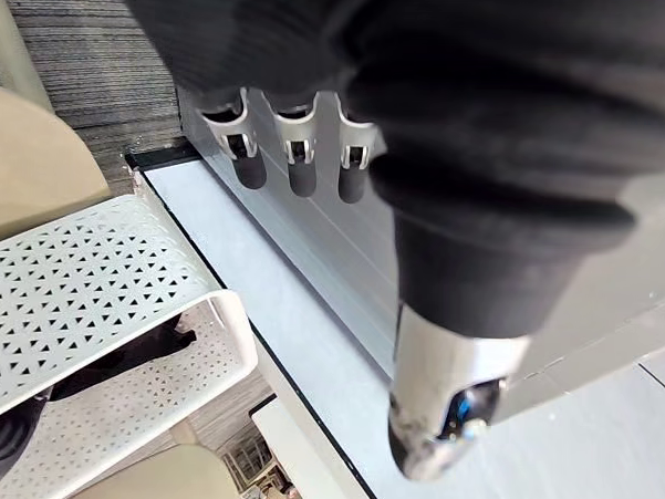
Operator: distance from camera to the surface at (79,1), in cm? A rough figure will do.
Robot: 53 centimeters.
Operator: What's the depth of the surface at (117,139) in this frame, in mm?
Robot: 701 millimeters.
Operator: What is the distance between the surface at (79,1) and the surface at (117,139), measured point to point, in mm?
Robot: 240 millimeters.
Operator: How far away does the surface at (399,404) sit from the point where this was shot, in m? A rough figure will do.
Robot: 0.08 meters.
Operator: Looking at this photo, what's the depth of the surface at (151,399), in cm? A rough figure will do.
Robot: 43 centimeters.
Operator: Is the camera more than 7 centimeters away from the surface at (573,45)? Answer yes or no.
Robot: No.
